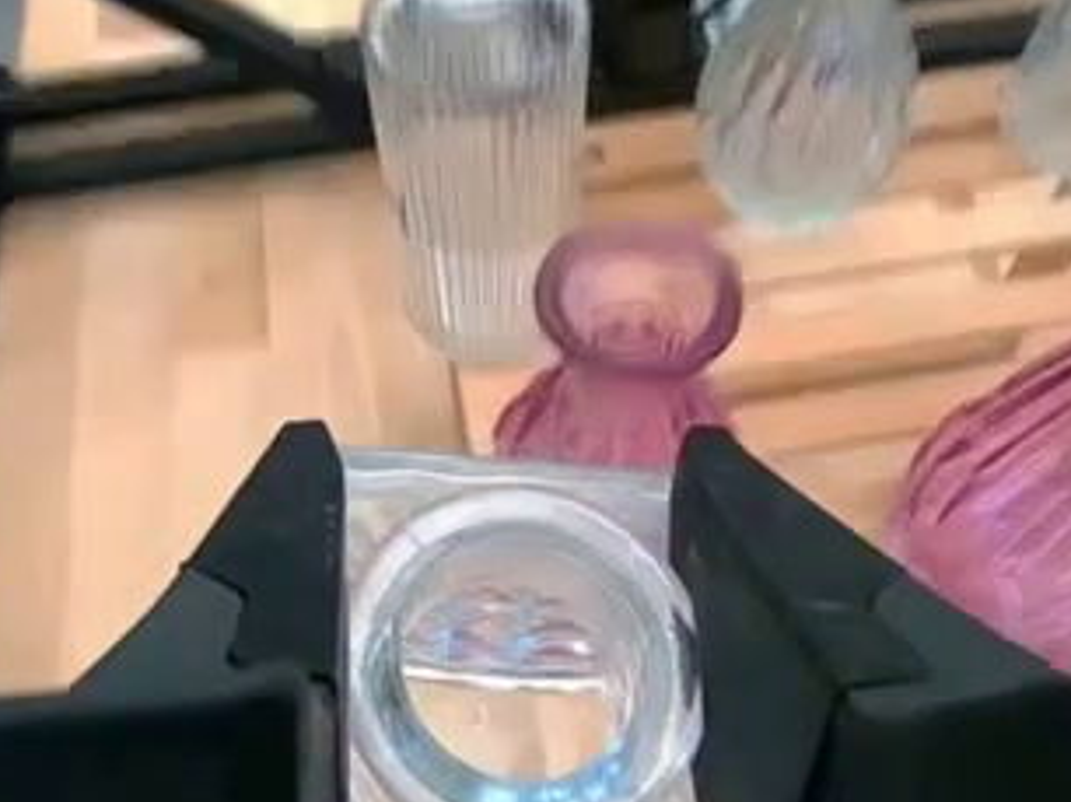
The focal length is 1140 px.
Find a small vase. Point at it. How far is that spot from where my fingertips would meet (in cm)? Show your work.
Where the fingertips would meet: at (511, 509), depth ≈ 10.9 cm
Small vase: at (813, 61), depth ≈ 29.8 cm
Ahead = object depth − fingertip depth = 29.8 − 10.9 = 18.9 cm
Right of the fingertips ≈ 9.8 cm
Down from the fingertips ≈ -8.6 cm
Total distance = √(ahead² + right² + down²) = √(18.9² + 9.8² + (-8.6)²) = 23.0 cm
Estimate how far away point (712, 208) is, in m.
0.353
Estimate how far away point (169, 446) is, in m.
0.528
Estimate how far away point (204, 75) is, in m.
0.642
